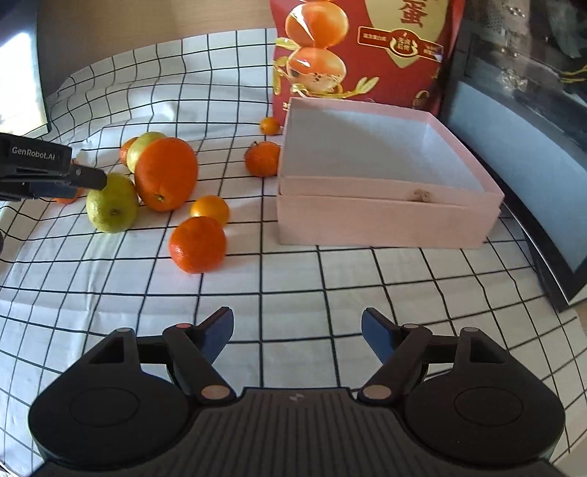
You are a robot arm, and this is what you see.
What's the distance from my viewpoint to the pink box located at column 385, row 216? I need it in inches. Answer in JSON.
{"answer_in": 8.2}
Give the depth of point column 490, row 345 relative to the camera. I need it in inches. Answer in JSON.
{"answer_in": 2.7}
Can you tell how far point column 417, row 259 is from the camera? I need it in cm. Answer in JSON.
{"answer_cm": 22.3}
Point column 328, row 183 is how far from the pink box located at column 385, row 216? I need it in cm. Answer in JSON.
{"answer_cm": 5.6}
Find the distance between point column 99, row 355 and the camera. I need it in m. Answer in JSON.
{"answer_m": 0.062}
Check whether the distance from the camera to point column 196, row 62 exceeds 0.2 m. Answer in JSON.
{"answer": true}
